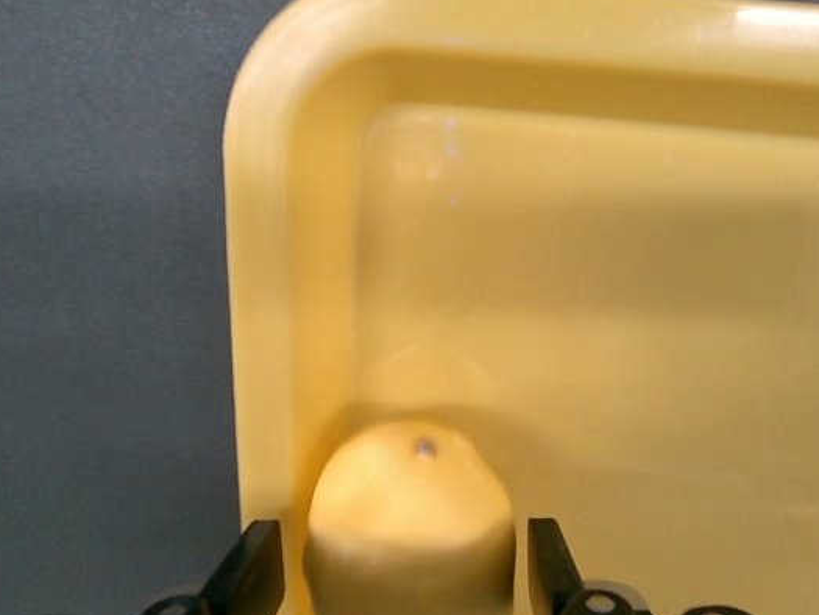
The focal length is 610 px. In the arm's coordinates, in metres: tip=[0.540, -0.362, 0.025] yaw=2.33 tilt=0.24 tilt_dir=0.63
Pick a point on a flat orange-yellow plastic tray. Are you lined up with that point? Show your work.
Flat orange-yellow plastic tray: pixel (595, 197)
Going straight down, the gripper lands at: (405, 572)
Offset right in the picture ≈ 0.051 m
Offset up in the picture ≈ 0.097 m
Picture right, in the arm's axes = (cos(yaw), sin(yaw)) = (cos(2.33), sin(2.33)) = (-0.688, 0.725)
Picture up, in the arm's axes = (-sin(yaw), cos(yaw)) = (-0.725, -0.688)
Move = offset right × picture right + offset up × picture up = 0.051 × (-0.688, 0.725) + 0.097 × (-0.725, -0.688) = (-0.105, -0.030) m
Goal = tip + move = (0.540, -0.362) + (-0.105, -0.030) = (0.435, -0.392) m
Distance to move = √((-0.105)² + (-0.030)²) = 0.109 m
Lined up (within 0.02 m)? 0.109 ≥ 0.02, so no
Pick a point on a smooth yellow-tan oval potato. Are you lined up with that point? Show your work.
Smooth yellow-tan oval potato: pixel (411, 517)
Going straight down, the gripper lands at: (405, 572)
Offset right in the picture ≈ 0.004 m
Offset up in the picture ≈ 0.029 m
Picture right, in the arm's axes = (cos(yaw), sin(yaw)) = (cos(2.33), sin(2.33)) = (-0.688, 0.725)
Picture up, in the arm's axes = (-sin(yaw), cos(yaw)) = (-0.725, -0.688)
Move = offset right × picture right + offset up × picture up = 0.004 × (-0.688, 0.725) + 0.029 × (-0.725, -0.688) = (-0.024, -0.017) m
Goal = tip + move = (0.540, -0.362) + (-0.024, -0.017) = (0.516, -0.379) m
Distance to move = √((-0.024)² + (-0.017)²) = 0.029 m
Lined up (within 0.02 m)? 0.029 ≥ 0.02, so no
